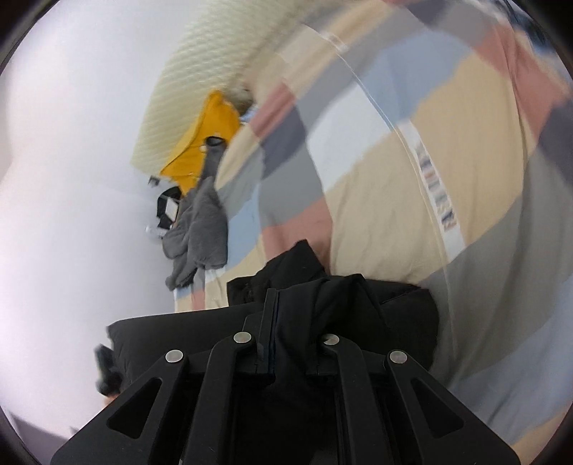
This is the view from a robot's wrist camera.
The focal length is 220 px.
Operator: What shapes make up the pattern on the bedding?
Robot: The pattern is made up of angular geometric shapes, such as triangles and other straight-edged patches.
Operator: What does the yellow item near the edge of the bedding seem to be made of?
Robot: The yellow item seems to be made of fabric.
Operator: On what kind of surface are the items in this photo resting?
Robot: A bed with patterned bedding
Operator: From where this photo was taken, how far away is the duvet near (387,172) in cm? Use a full sentence.
Robot: In camera coordinates, the duvet near (387,172) has a depth of 30.5 cm.
